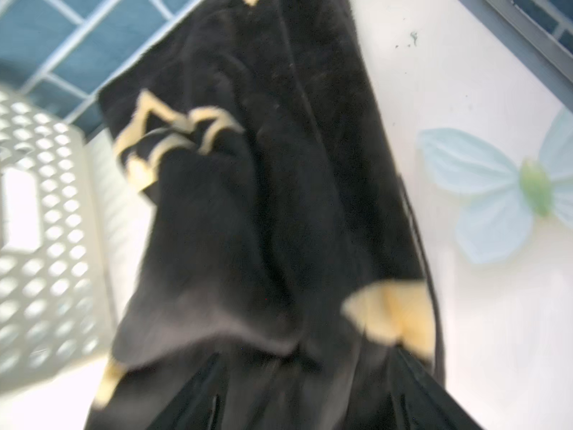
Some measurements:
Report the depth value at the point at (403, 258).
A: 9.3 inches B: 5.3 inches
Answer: B
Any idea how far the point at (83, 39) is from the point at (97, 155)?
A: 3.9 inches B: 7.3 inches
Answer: A
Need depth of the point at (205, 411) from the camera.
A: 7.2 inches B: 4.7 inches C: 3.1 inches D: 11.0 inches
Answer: C
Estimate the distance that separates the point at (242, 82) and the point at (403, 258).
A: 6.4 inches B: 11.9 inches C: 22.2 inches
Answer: A
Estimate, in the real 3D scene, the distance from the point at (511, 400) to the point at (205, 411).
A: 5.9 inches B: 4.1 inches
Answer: A
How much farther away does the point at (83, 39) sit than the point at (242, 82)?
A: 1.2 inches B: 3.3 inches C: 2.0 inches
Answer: C
